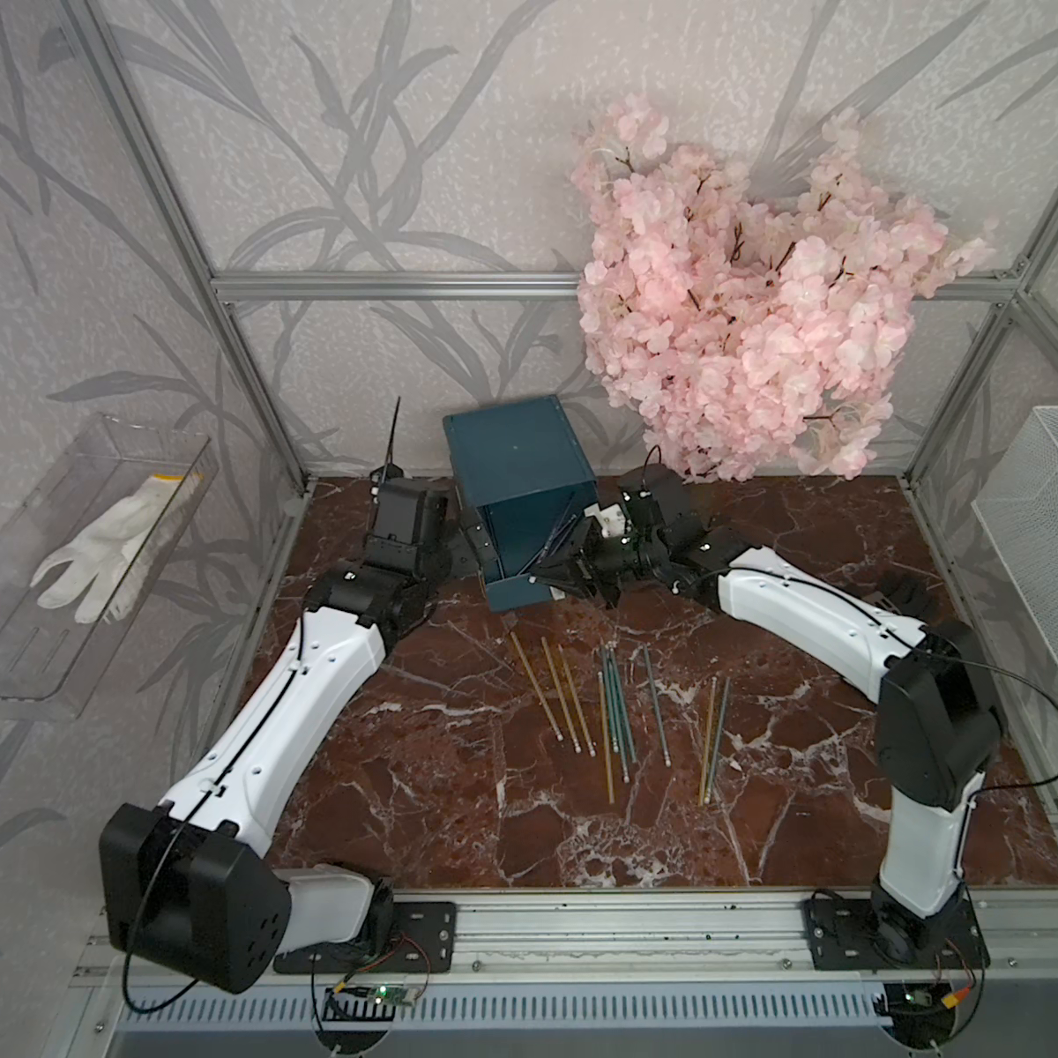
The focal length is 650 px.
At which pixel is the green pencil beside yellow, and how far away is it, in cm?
(710, 786), 86.0 cm
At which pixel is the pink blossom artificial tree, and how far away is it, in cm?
(741, 340), 63.5 cm
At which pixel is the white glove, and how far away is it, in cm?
(112, 557), 69.0 cm
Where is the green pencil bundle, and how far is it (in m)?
(617, 699), 0.937 m
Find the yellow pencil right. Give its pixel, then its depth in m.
(714, 681), 0.960 m
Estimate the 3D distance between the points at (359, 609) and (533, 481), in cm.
42.0
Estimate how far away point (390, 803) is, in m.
0.854
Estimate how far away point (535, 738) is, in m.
0.908
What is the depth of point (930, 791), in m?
0.502
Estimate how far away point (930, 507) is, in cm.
124.0
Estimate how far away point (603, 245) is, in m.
0.732
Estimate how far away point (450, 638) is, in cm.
101.4
